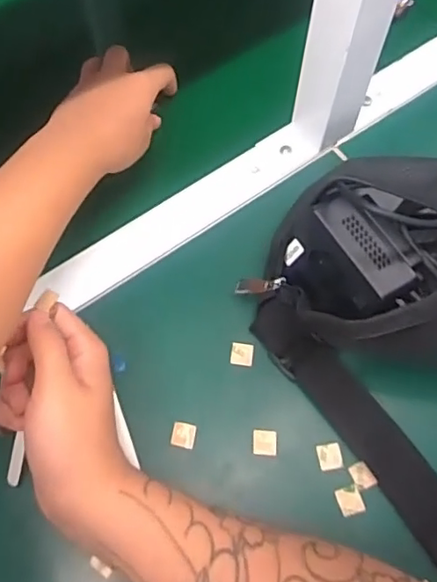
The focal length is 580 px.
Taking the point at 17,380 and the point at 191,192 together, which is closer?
the point at 17,380

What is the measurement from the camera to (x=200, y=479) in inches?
15.98

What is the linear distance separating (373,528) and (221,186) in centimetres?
26.8

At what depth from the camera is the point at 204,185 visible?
48.1 centimetres

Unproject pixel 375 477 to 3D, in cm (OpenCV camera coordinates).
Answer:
(10.3, 11.9, 41.1)

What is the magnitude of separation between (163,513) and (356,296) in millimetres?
173

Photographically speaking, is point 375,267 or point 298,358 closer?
point 375,267

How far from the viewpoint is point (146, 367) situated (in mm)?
428

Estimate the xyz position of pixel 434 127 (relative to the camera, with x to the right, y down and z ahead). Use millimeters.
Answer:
(372, -287, 988)

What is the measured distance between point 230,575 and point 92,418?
4.32 inches

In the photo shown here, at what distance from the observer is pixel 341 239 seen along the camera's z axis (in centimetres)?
37.4

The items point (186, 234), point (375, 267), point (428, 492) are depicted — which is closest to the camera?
point (375, 267)

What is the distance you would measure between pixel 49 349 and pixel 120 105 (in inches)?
7.24

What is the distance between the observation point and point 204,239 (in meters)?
0.47

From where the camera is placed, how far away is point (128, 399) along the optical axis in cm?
41.9

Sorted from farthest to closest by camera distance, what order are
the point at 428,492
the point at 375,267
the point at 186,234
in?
the point at 186,234 → the point at 428,492 → the point at 375,267

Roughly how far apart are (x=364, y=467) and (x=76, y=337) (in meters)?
0.21

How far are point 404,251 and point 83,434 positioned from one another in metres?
0.23

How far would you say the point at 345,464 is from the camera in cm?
41.1

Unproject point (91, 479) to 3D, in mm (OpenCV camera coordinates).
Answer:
(-71, 102, 337)

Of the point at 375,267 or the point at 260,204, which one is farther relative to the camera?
the point at 260,204

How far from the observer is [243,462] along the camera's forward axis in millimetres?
411

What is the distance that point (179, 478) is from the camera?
15.97 inches
